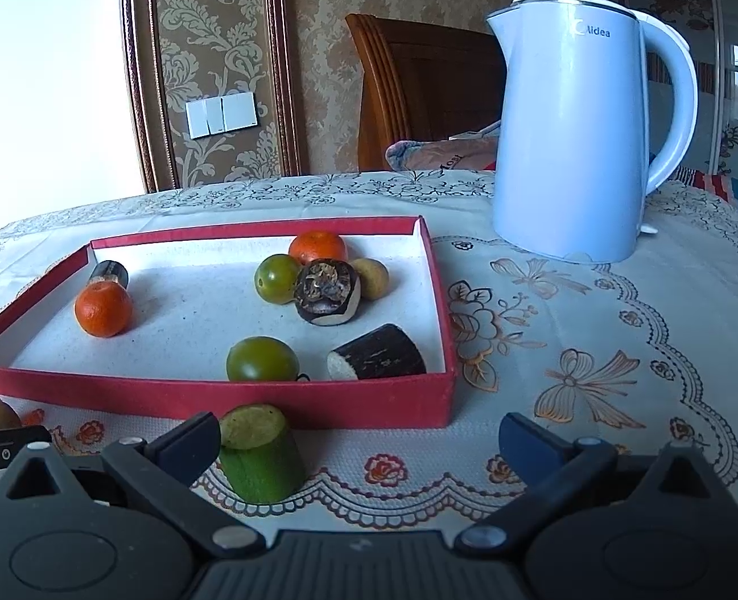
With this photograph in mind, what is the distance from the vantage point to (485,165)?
1.008 metres

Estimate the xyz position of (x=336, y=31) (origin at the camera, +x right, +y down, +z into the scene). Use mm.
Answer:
(-90, -789, 1066)

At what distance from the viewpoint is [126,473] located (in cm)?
6.7

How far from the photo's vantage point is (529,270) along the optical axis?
0.320 meters

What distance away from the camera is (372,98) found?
1.125 meters

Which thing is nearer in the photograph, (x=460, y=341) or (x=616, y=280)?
(x=460, y=341)

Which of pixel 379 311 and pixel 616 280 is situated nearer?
pixel 379 311

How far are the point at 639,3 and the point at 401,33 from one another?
2830mm

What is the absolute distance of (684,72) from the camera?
0.270m

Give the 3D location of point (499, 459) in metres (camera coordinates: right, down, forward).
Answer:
(0.058, 0.069, 0.171)

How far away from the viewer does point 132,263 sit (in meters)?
0.355

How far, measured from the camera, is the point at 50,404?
0.202 m

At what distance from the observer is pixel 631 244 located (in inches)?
13.45

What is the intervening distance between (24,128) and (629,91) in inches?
42.53

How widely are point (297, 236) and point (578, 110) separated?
0.842ft

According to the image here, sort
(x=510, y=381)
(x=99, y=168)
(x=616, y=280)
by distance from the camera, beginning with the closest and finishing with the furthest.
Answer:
(x=510, y=381), (x=616, y=280), (x=99, y=168)

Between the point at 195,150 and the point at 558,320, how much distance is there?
3.005ft

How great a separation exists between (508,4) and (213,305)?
1926mm

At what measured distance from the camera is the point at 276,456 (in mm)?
152

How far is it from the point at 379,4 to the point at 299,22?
1.035ft

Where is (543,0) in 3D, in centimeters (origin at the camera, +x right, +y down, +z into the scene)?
(14.5, -24.8, 26.5)

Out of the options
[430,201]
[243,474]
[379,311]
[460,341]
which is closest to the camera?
[243,474]

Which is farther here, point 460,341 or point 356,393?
point 460,341
